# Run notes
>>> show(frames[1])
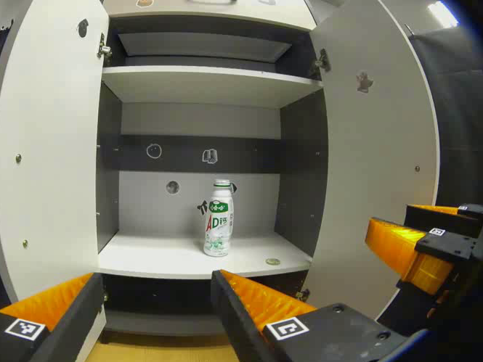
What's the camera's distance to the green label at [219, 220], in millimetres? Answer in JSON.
{"value_mm": 526}
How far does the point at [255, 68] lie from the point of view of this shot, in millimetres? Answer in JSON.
{"value_mm": 703}
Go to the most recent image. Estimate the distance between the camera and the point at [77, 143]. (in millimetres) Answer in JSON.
{"value_mm": 270}
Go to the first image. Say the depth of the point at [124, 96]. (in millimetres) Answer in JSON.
{"value_mm": 524}
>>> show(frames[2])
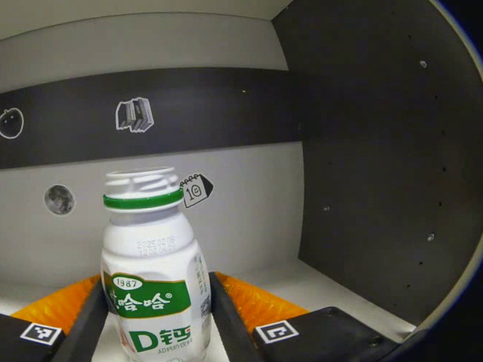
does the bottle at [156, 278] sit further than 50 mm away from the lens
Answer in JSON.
{"value": true}
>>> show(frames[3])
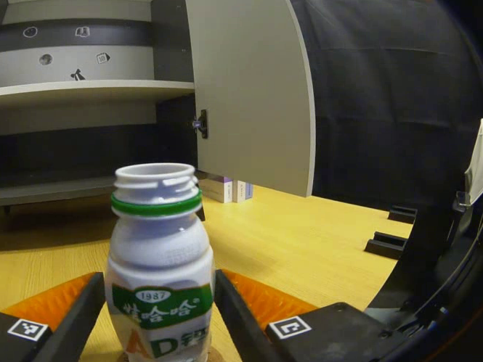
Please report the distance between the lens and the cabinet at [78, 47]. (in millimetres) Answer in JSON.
{"value_mm": 436}
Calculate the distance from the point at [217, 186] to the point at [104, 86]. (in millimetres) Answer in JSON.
{"value_mm": 403}
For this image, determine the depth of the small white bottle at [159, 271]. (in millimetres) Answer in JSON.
{"value_mm": 94}
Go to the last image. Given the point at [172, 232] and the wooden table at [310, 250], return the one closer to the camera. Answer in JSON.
{"value": "point at [172, 232]"}
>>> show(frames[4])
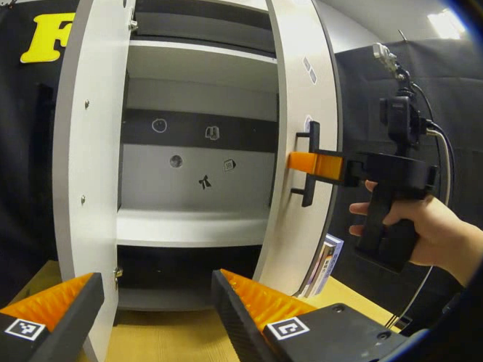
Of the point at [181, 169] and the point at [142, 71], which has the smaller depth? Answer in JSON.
{"value": "point at [142, 71]"}
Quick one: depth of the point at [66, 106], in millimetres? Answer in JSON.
{"value_mm": 124}
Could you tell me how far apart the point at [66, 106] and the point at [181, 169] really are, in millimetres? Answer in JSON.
{"value_mm": 566}
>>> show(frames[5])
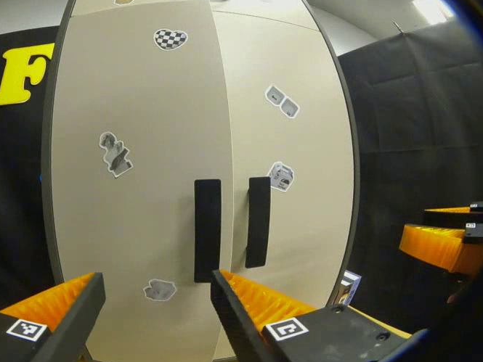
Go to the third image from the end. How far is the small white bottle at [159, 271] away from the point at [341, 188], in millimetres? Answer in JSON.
{"value_mm": 1287}
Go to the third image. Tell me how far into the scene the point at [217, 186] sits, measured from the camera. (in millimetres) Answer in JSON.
{"value_mm": 618}
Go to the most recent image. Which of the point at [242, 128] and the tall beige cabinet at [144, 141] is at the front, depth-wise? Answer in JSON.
{"value": "tall beige cabinet at [144, 141]"}
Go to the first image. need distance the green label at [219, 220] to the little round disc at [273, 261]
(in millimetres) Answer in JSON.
{"value_mm": 175}
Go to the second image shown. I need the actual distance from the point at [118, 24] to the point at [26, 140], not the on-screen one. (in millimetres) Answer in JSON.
{"value_mm": 212}
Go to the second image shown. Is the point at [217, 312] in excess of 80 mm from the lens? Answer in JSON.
{"value": true}
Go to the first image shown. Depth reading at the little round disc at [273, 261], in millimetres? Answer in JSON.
{"value_mm": 524}
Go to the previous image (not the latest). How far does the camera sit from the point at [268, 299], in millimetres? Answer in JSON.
{"value_mm": 113}
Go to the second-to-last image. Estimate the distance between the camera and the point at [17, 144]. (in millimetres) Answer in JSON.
{"value_mm": 577}
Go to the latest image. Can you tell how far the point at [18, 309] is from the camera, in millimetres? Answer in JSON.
{"value_mm": 55}
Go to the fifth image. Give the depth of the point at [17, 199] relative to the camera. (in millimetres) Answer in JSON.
{"value_mm": 551}
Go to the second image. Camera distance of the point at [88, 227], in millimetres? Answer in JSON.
{"value_mm": 220}
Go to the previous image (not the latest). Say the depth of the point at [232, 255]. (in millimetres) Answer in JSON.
{"value_mm": 789}
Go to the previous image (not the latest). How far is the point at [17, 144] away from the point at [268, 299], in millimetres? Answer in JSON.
{"value_mm": 1017}
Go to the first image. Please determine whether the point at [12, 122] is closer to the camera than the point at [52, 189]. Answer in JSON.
{"value": true}
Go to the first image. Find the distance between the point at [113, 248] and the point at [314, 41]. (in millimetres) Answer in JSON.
{"value_mm": 757}
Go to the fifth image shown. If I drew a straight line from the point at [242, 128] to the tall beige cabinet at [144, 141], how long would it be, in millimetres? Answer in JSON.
{"value_mm": 134}
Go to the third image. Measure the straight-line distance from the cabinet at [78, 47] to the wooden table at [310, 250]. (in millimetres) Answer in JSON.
{"value_mm": 812}
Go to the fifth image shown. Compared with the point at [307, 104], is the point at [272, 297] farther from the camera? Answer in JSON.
{"value": false}
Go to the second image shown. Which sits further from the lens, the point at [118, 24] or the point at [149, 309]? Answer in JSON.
{"value": "point at [118, 24]"}
